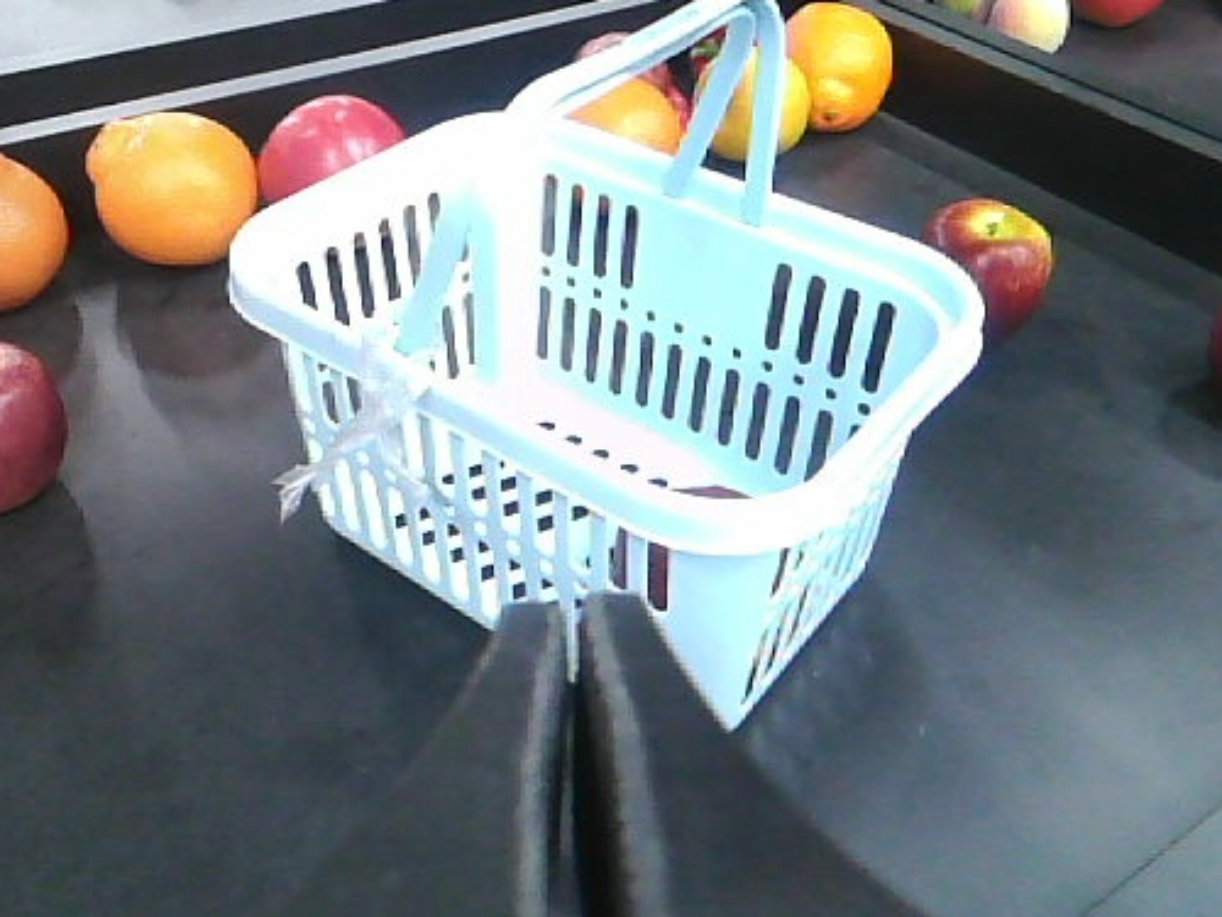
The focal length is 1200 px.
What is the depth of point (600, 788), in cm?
9.3
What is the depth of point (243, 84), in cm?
81.7
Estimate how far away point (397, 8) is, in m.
0.95
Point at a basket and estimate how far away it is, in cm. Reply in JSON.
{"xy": [592, 365], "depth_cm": 64.5}
